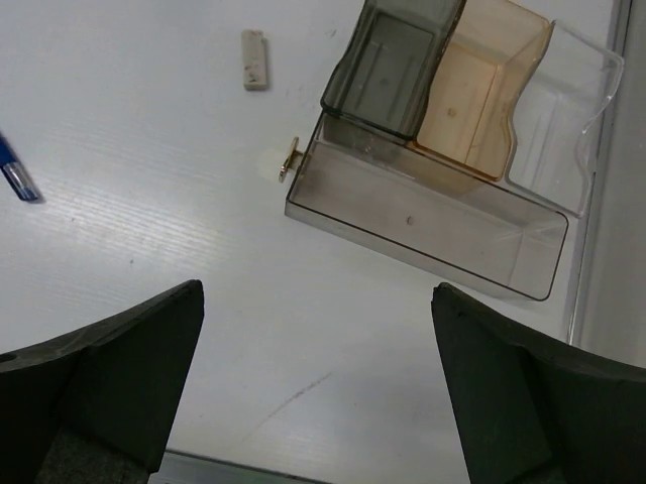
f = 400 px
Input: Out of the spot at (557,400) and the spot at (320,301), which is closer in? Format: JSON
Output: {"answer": "spot at (557,400)"}
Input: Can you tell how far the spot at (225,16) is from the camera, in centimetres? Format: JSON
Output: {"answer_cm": 36.8}
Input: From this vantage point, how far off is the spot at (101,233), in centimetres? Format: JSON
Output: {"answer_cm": 33.1}
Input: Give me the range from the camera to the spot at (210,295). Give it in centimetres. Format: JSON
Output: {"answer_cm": 33.8}
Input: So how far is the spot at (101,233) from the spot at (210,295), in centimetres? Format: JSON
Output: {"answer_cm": 10.5}
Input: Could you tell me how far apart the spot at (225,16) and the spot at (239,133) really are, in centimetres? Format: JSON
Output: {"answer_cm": 11.5}
